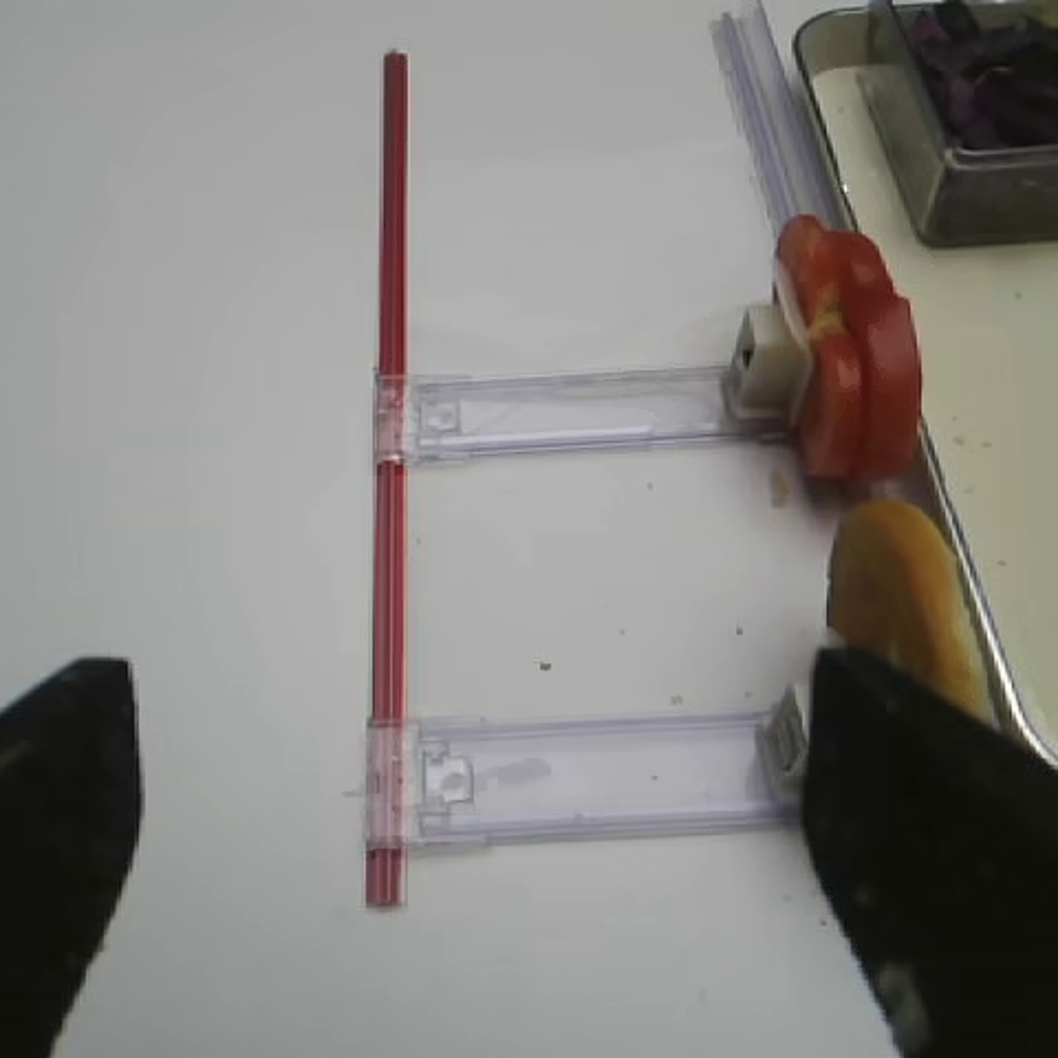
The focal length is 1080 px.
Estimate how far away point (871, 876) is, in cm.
10.4
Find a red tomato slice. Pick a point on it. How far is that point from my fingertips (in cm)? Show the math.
Where the fingertips would meet: at (474, 727), depth ≈ 12.1 cm
Red tomato slice: at (832, 408), depth ≈ 34.0 cm
Ahead = object depth - fingertip depth = 34.0 - 12.1 = 21.9 cm
Right of the fingertips ≈ 11.4 cm
Down from the fingertips ≈ -5.0 cm
Straight-line distance = sqrt(ahead^2 + right^2 + down^2) = sqrt(21.9^2 + 11.4^2 + (-5.0)^2) = 25.2 cm
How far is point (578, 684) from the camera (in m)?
0.349
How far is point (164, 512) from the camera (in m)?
0.395
